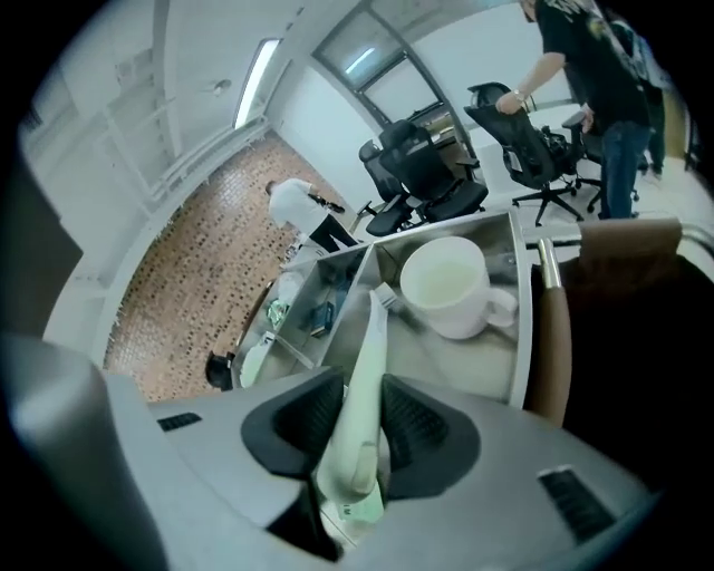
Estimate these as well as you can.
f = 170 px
**Compute the depth of pixel column 340, row 302 in camera coordinates. Use centimeters. Tell me briefly.**
35 centimeters.

**is pixel column 218, row 313 further away than 80 centimeters from cam**
Yes.

**Quick one: depth of pixel column 367, row 195? Use centimeters. Tell me briefly.**
Estimated at 282 centimeters.

**Of pixel column 430, row 186 and pixel column 367, row 133, which is a longer way from the camera? Tell me briefly.**
Looks like pixel column 367, row 133.

**Estimate the true distance between pixel column 367, row 133 and pixel column 366, row 144. Use centimeters. Tell me briefly.**
Around 84 centimeters, point to point.

**Pixel column 366, row 144 or pixel column 285, row 230, farther from camera? Tell me briefly.**
Farther: pixel column 285, row 230

**Pixel column 367, row 195 is how far from pixel column 218, row 313? Use centimeters. Answer in a sentence.**
My estimate is 298 centimeters.

